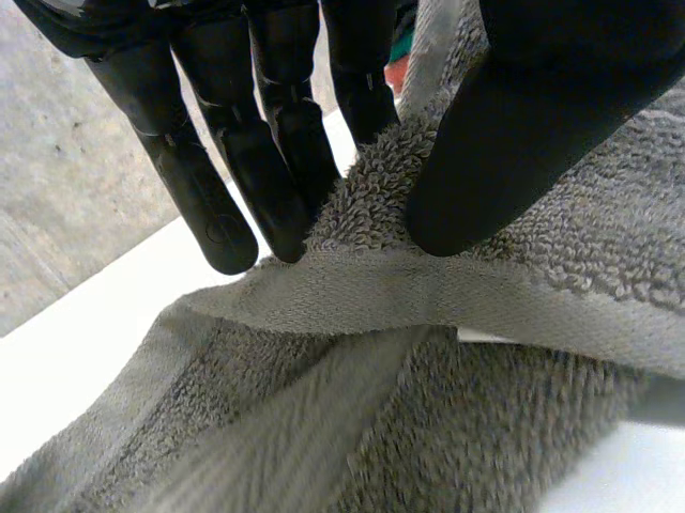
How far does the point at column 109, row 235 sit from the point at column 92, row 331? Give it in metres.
0.268 metres

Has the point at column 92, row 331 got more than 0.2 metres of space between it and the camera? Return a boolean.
True

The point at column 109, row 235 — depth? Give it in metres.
0.561 metres

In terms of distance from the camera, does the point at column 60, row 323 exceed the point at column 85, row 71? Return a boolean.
False

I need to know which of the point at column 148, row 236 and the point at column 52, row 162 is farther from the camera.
The point at column 148, row 236

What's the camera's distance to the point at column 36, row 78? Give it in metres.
0.503 metres

